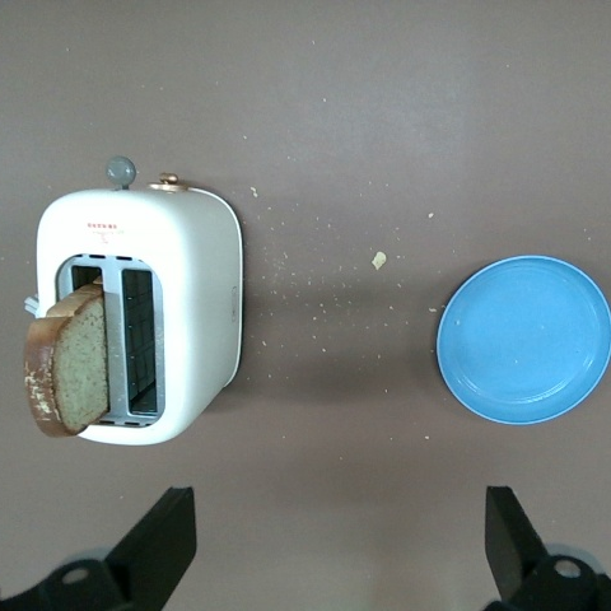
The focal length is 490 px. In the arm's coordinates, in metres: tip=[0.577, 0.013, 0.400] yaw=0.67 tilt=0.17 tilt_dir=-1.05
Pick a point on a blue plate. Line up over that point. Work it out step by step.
Blue plate: pixel (526, 327)
Where the gripper would land: (373, 273)
Gap right in the image ≈ 0.174 m
Gap up in the image ≈ -0.065 m
Image right, in the arm's axes = (cos(yaw), sin(yaw)) = (cos(0.67), sin(0.67)) = (0.784, 0.621)
Image up, in the arm's axes = (-sin(yaw), cos(yaw)) = (-0.621, 0.784)
Move = gap right × image right + gap up × image up = 0.174 × (0.784, 0.621) + (-0.065) × (-0.621, 0.784) = (0.177, 0.057) m
Goal = tip + move = (0.577, 0.013) + (0.177, 0.057) = (0.754, 0.070) m
Distance to move = √(0.177² + 0.057²) = 0.186 m
Lined up before the move (within 0.02 m)? 0.186 ≥ 0.02, so no
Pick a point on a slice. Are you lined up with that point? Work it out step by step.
Slice: pixel (65, 350)
Where the gripper would land: (373, 273)
Gap right in the image ≈ -0.223 m
Gap up in the image ≈ -0.014 m
Image right, in the arm's axes = (cos(yaw), sin(yaw)) = (cos(0.67), sin(0.67)) = (0.784, 0.621)
Image up, in the arm's axes = (-sin(yaw), cos(yaw)) = (-0.621, 0.784)
Move = gap right × image right + gap up × image up = -0.223 × (0.784, 0.621) + (-0.014) × (-0.621, 0.784) = (-0.166, -0.149) m
Goal = tip + move = (0.577, 0.013) + (-0.166, -0.149) = (0.411, -0.136) m
Distance to move = √((-0.166)² + (-0.149)²) = 0.223 m
Lined up (within 0.02 m)? 0.223 ≥ 0.02, so no
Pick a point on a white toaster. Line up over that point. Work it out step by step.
White toaster: pixel (163, 242)
Where the gripper would land: (373, 273)
Gap right in the image ≈ -0.163 m
Gap up in the image ≈ 0.058 m
Image right, in the arm's axes = (cos(yaw), sin(yaw)) = (cos(0.67), sin(0.67)) = (0.784, 0.621)
Image up, in the arm's axes = (-sin(yaw), cos(yaw)) = (-0.621, 0.784)
Move = gap right × image right + gap up × image up = -0.163 × (0.784, 0.621) + 0.058 × (-0.621, 0.784) = (-0.164, -0.056) m
Goal = tip + move = (0.577, 0.013) + (-0.164, -0.056) = (0.413, -0.043) m
Distance to move = √((-0.164)² + (-0.056)²) = 0.173 m
Lined up before the move (within 0.02 m)? 0.173 ≥ 0.02, so no
